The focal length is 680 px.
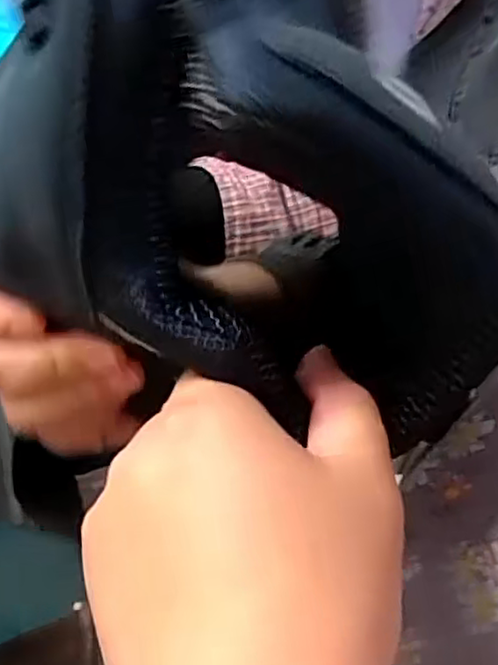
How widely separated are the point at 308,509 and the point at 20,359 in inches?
4.60

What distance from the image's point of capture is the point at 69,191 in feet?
0.52

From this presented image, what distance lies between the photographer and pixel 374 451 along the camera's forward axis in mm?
179

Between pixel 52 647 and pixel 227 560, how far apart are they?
1.580ft

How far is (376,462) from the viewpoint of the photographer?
0.583 ft

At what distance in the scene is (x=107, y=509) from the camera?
0.557ft

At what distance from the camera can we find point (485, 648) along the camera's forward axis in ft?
0.72

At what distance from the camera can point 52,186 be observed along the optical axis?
0.16m

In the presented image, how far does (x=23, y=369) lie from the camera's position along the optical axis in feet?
0.73

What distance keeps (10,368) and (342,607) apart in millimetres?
137

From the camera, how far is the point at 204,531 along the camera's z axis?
0.484 ft

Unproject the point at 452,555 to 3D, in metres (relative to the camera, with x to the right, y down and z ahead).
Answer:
(0.069, 0.080, 0.244)

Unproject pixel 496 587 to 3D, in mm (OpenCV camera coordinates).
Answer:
(78, 84, 226)

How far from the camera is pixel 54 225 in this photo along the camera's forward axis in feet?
0.55

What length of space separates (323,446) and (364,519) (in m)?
0.03

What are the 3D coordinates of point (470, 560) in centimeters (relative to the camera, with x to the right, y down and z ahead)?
(7.3, 7.9, 23.6)
